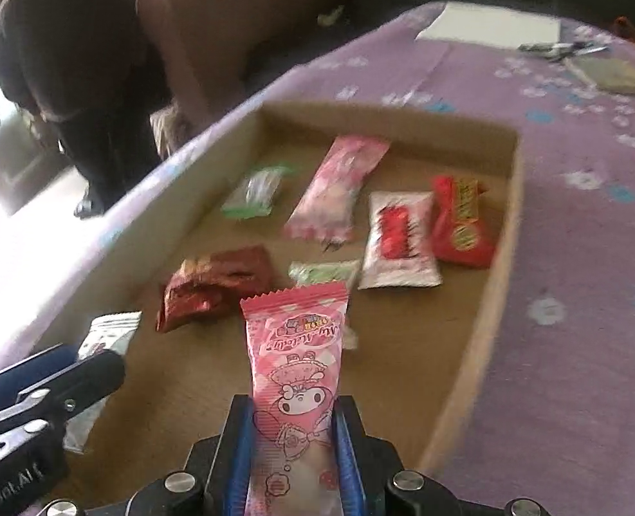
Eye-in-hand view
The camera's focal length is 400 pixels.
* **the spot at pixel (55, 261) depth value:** 165.6 cm.
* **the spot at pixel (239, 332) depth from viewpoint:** 19.5 cm.
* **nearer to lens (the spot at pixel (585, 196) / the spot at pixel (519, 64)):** The spot at pixel (585, 196).
